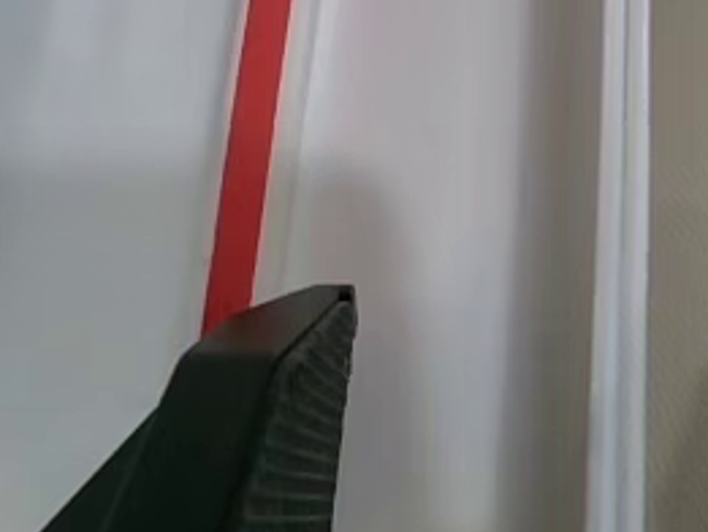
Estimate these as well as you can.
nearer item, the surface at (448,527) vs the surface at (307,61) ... surface at (448,527)
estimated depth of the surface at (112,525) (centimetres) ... 6.7
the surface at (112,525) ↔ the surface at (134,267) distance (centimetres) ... 6.0
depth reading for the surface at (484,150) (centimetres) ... 11.6
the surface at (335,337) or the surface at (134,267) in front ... surface at (335,337)
